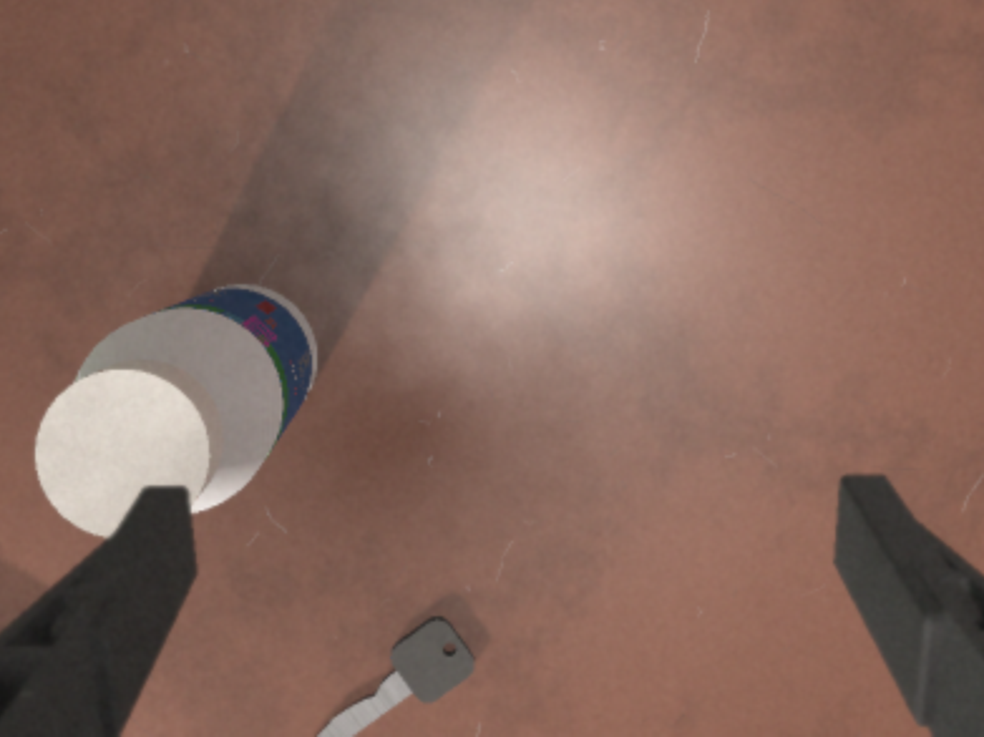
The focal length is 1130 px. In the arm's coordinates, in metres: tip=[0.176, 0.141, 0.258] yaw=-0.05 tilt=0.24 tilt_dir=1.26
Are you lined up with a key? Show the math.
Key: at (408, 675)
Spot straight below the gripper: (470, 342)
Offset right in the image ≈ -0.019 m
Offset up in the image ≈ -0.095 m
Image right, in the arm's axes = (cos(yaw), sin(yaw)) = (cos(-0.05), sin(-0.05)) = (0.999, -0.050)
Image up, in the arm's axes = (-sin(yaw), cos(yaw)) = (0.050, 0.999)
Move = offset right × image right + offset up × image up = -0.019 × (0.999, -0.050) + (-0.095) × (0.050, 0.999) = (-0.024, -0.094) m
Goal = tip + move = (0.176, 0.141) + (-0.024, -0.094) = (0.152, 0.047) m
Length of the move = √((-0.024)² + (-0.094)²) = 0.097 m
Lined up (within 0.02 m)? 0.097 ≥ 0.02, so no
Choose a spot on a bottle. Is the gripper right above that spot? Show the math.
Bottle: at (177, 406)
Spot straight below the gripper: (470, 342)
Offset right in the image ≈ -0.055 m
Offset up in the image ≈ 0.005 m (measured in the arm's xy plane; from this camera angle, the point appears below the landing spot)
Image right, in the arm's axes = (cos(yaw), sin(yaw)) = (cos(-0.05), sin(-0.05)) = (0.999, -0.050)
Image up, in the arm's axes = (-sin(yaw), cos(yaw)) = (0.050, 0.999)
Move = offset right × image right + offset up × image up = -0.055 × (0.999, -0.050) + 0.005 × (0.050, 0.999) = (-0.055, 0.008) m
Goal = tip + move = (0.176, 0.141) + (-0.055, 0.008) = (0.121, 0.149) m
Length of the move = √((-0.055)² + 0.008²) = 0.056 m
Lined up (within 0.02 m)? 0.056 ≥ 0.02, so no
